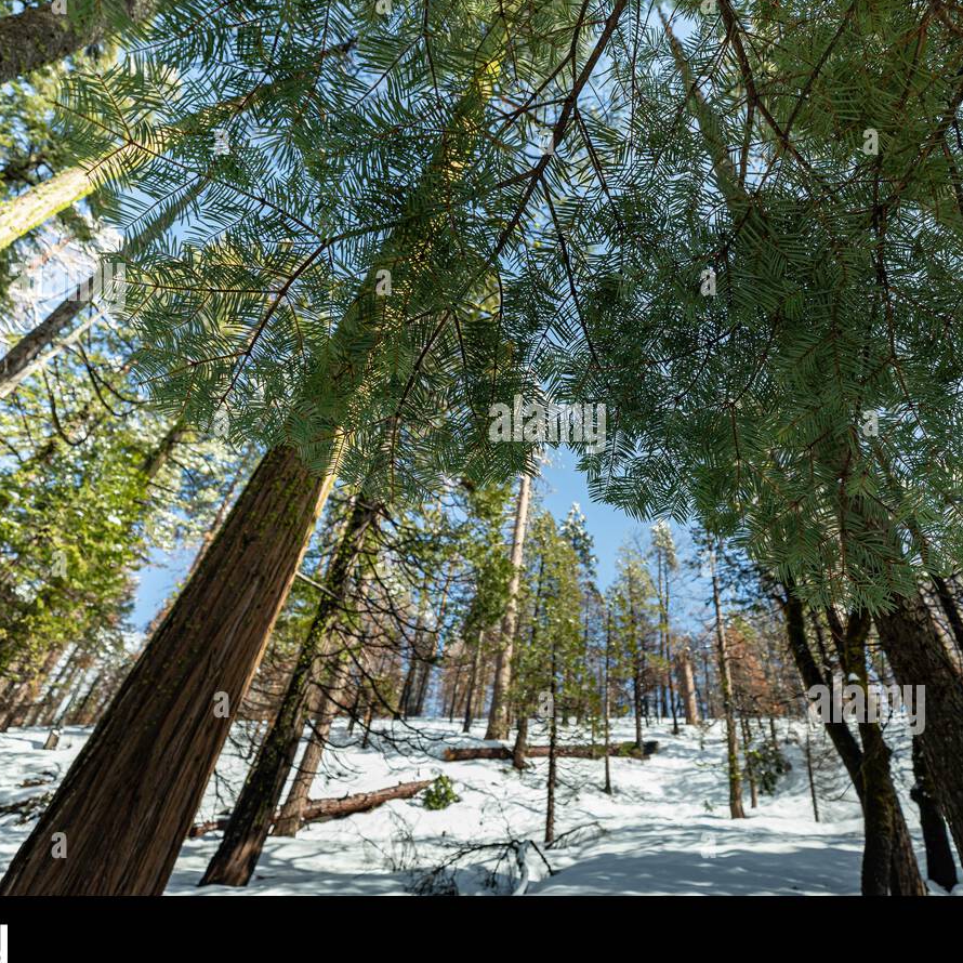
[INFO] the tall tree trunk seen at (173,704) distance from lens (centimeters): 262.0
